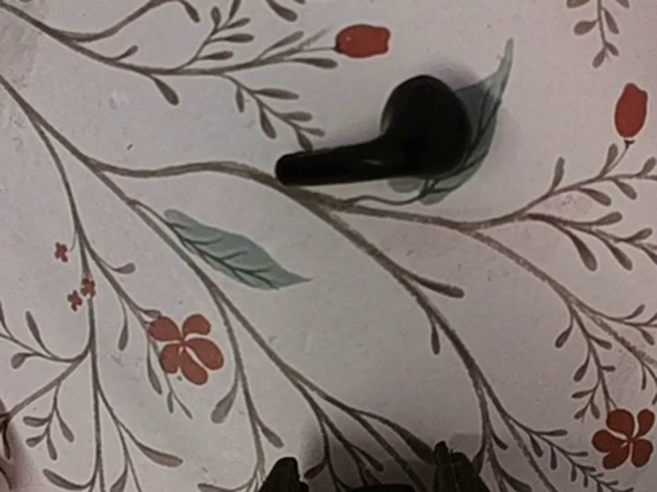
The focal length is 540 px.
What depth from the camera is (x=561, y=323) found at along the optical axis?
8.9 cm

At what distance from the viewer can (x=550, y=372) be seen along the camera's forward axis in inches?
3.58

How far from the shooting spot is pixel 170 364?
0.342ft

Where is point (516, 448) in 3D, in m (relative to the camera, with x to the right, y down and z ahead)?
(0.035, 0.039, 0.094)

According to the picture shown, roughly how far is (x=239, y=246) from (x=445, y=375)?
44mm

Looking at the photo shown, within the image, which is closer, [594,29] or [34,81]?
[594,29]

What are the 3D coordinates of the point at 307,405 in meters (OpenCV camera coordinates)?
(-0.004, 0.030, 0.100)

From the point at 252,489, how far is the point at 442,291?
5.7 cm

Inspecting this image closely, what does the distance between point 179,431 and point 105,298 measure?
3.1 cm

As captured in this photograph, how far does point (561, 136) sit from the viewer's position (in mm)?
85

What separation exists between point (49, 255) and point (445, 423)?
0.288ft

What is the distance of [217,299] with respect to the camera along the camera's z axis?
0.100 meters

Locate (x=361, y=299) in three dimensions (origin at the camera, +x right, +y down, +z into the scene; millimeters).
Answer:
(6, 10, 95)

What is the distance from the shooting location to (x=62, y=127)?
10.2 cm

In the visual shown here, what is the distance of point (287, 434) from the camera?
10.2 centimetres

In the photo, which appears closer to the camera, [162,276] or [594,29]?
[594,29]

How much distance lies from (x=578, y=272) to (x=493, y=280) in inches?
0.61

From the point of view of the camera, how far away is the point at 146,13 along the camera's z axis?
96 millimetres

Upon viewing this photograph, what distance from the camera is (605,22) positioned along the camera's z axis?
0.265 ft

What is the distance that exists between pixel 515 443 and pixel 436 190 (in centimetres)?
5.0
